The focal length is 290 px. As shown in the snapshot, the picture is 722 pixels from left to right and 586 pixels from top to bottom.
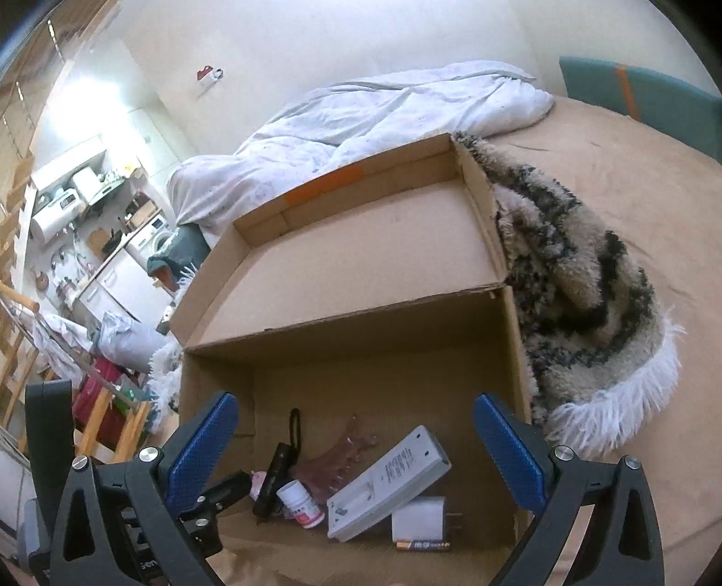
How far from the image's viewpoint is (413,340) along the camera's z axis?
0.214m

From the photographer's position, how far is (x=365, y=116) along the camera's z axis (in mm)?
950

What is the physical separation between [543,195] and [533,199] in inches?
0.40

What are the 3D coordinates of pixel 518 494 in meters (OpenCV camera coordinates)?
(0.049, 0.061, 0.061)

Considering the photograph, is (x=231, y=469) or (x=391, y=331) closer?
(x=391, y=331)

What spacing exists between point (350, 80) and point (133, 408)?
6.953 feet

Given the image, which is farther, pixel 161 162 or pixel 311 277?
pixel 161 162

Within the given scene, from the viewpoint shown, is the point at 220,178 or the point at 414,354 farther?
the point at 220,178

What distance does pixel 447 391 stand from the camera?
0.218m

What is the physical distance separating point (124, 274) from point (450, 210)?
2866 millimetres

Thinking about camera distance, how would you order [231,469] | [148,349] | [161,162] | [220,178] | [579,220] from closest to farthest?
[579,220], [231,469], [220,178], [148,349], [161,162]

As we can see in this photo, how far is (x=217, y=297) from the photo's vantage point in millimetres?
292

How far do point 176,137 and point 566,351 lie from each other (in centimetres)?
395.9

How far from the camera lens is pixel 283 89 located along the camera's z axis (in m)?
1.223

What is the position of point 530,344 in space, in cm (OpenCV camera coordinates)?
(15.1, 4.3, 21.7)

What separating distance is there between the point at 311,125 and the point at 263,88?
56.8 centimetres

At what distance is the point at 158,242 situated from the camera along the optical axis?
236.0 centimetres

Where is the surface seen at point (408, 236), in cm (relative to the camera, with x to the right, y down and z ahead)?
(3.5, -4.2, 20.6)

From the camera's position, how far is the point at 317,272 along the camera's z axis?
8.73 inches

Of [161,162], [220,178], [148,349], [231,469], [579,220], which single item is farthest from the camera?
[161,162]

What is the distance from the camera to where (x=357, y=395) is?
0.251 metres

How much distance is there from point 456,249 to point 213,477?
0.978 ft

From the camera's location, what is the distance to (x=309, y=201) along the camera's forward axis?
0.313 m
